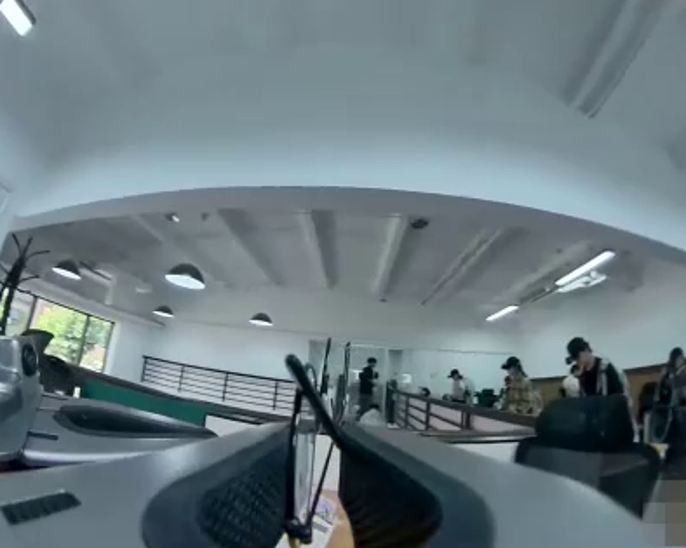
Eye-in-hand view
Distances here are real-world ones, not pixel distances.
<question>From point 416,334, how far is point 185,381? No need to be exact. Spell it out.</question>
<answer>Five hundred forty-two centimetres</answer>
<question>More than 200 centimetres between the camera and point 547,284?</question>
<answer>Yes</answer>
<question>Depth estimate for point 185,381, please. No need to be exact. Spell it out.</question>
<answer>Five hundred twenty-eight centimetres</answer>
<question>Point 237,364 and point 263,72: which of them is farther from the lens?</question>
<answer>Point 237,364</answer>
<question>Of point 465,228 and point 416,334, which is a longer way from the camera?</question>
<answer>Point 416,334</answer>
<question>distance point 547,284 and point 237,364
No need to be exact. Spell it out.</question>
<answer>Six hundred twenty-seven centimetres</answer>
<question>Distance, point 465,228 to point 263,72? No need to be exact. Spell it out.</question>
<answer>Three hundred twenty-three centimetres</answer>
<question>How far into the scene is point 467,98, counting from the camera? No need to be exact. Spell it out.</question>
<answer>One hundred sixty-seven centimetres</answer>
